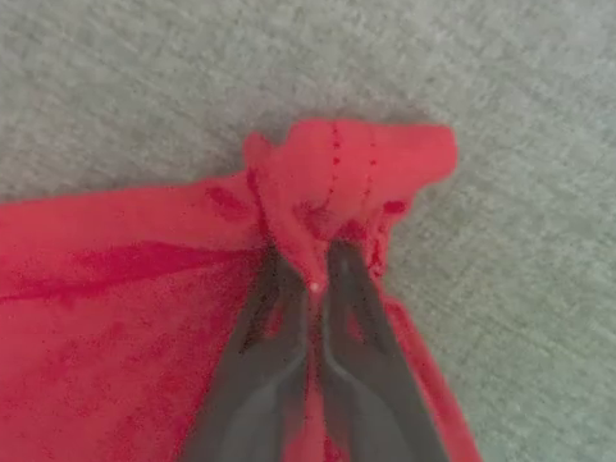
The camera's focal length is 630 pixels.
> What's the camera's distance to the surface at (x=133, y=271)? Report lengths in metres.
~0.090 metres
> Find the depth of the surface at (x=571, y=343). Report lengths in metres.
~0.097 metres
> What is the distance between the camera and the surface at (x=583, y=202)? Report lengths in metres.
~0.091 metres
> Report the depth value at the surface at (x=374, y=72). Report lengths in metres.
~0.085 metres
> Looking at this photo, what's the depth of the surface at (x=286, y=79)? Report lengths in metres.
~0.085 metres
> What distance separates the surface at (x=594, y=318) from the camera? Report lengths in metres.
~0.096 metres
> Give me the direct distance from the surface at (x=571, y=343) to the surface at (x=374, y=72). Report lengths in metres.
~0.050 metres
